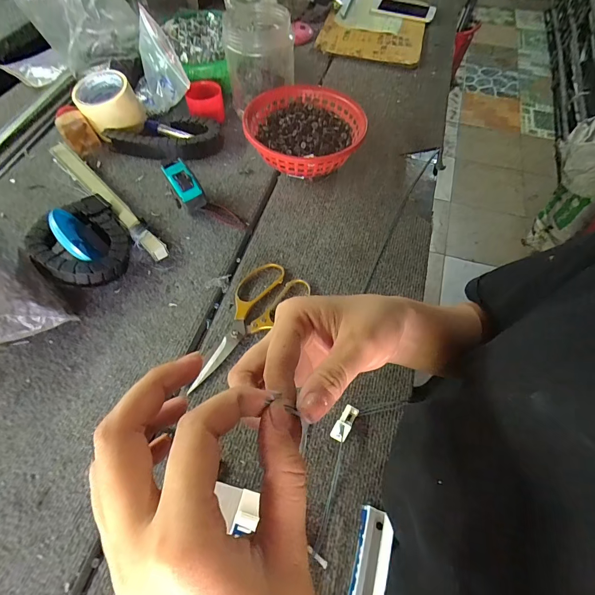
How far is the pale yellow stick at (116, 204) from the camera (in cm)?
53.5
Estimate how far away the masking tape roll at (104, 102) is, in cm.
62.3
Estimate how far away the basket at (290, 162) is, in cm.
57.3
